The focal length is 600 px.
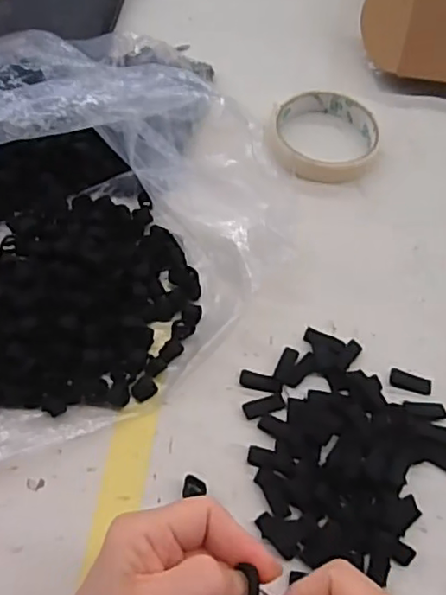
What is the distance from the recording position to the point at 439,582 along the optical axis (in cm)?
33.0

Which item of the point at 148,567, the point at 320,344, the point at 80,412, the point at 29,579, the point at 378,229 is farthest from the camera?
the point at 378,229

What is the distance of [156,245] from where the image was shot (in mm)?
410

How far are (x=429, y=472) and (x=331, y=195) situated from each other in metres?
0.21

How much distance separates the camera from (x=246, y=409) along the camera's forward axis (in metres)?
0.37

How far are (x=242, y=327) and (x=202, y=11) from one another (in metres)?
0.35

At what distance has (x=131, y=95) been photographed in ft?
1.04

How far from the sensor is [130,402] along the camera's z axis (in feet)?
1.18

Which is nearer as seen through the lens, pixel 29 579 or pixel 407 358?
pixel 29 579

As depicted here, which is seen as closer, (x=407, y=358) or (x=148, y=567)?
(x=148, y=567)

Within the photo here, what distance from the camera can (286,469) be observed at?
0.35 m

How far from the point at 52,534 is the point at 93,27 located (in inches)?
16.75

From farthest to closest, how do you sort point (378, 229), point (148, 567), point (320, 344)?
point (378, 229), point (320, 344), point (148, 567)

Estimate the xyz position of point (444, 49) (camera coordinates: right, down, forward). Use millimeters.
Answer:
(186, -211, 520)

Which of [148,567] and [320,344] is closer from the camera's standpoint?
[148,567]

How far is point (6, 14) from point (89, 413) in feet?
1.26

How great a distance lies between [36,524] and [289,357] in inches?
7.07

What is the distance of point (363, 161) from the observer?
476mm

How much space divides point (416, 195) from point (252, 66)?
0.649 feet

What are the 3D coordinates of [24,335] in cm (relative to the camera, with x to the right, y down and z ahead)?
(-11.9, 2.2, 35.0)

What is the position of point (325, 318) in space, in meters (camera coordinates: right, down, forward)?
(0.067, 0.014, 0.406)

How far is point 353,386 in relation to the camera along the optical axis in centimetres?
37.3

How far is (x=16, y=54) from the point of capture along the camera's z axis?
0.33m
